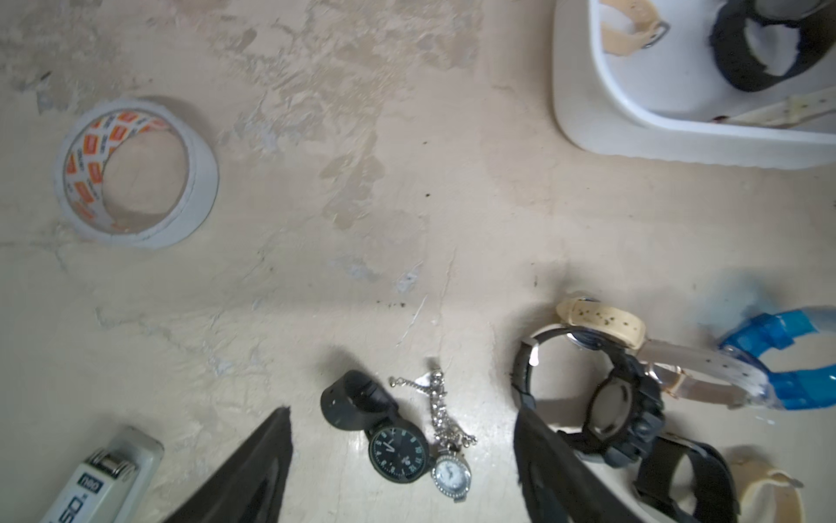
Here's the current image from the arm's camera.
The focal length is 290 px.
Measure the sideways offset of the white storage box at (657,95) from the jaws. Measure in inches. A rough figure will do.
Right 8 in.
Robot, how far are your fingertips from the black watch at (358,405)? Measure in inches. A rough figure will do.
4 in.
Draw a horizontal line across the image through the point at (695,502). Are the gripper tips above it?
Yes.
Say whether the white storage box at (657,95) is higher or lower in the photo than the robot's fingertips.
Higher.
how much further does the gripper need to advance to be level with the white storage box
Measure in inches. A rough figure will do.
8 in.
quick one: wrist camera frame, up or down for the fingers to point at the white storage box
Up.
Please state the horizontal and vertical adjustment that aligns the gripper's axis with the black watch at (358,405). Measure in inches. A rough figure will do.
Left 1 in, down 3 in.
